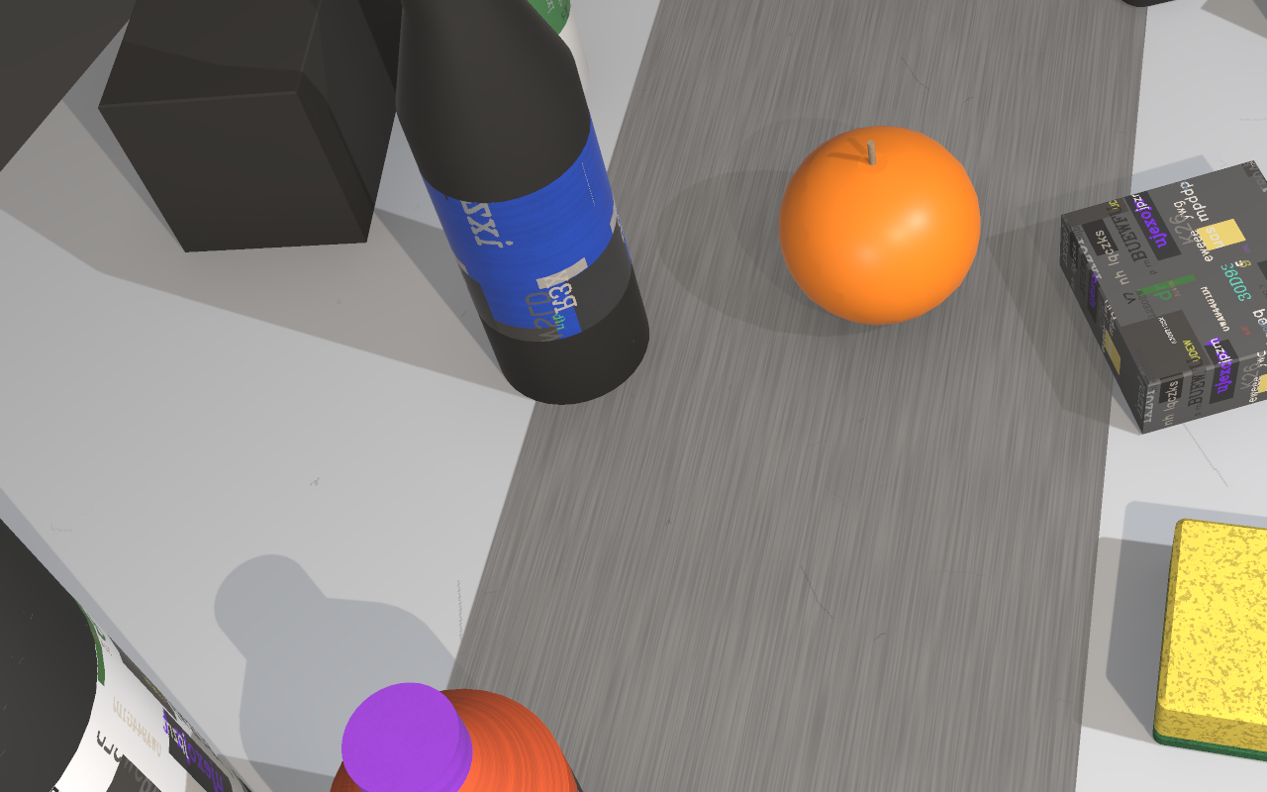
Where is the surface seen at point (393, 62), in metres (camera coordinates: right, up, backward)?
(-0.106, 0.146, -0.754)

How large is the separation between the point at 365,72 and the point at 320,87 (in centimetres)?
5.5

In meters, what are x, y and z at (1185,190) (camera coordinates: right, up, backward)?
(0.198, 0.074, -0.615)

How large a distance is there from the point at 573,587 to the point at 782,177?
0.650 feet

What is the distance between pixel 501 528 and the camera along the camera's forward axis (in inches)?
24.41

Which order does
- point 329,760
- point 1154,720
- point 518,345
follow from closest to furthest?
point 1154,720 → point 329,760 → point 518,345

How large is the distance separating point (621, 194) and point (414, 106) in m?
0.18

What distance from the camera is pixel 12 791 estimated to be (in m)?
0.40

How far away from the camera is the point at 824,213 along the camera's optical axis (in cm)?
59.9

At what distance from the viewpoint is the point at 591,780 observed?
55.8 cm

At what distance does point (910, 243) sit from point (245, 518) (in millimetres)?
265

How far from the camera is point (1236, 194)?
0.61 metres

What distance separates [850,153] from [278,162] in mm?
228

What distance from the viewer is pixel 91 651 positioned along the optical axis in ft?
1.41

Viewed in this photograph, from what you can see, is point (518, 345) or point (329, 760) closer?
point (329, 760)

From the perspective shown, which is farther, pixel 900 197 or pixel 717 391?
pixel 717 391

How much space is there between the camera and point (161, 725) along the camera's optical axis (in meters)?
0.47

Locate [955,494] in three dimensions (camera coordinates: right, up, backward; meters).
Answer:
(0.112, -0.034, -0.595)

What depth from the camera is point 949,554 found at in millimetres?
581

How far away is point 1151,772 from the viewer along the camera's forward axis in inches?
20.73

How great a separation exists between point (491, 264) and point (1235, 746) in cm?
28.2

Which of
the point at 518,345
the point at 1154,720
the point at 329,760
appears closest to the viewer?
the point at 1154,720

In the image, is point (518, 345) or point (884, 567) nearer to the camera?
point (884, 567)
